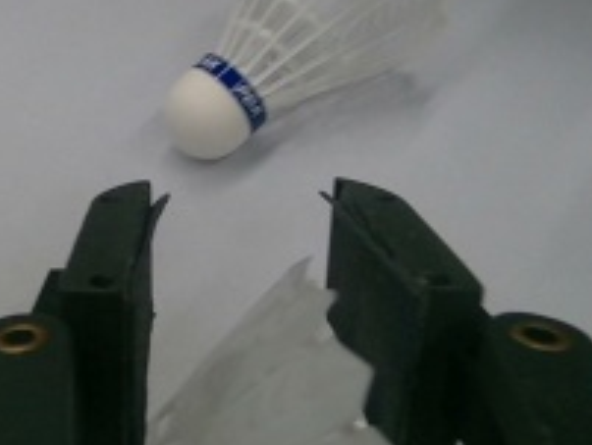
Which is closer to where the photo was taken from, the point at [590, 222] or the shuttlecock at [260, 434]?
Answer:
the shuttlecock at [260, 434]
In this image, is the point at [478, 334] over 120 mm away from the camera?
Answer:
no
Compute the depth of the point at [399, 142] in camera coordinates. Roughly is fine.
Answer:
approx. 196 mm
Report the depth difference of the point at [242, 310] with respect to the point at [396, 272]. Roughly is fine.
Answer:
approx. 77 mm
How far back from the lens is the point at [466, 78]? Roughly is fine.
Answer:
approx. 217 mm
Give me the range from the camera to the point at [511, 98]. Roughly is fine.
Answer:
approx. 211 mm
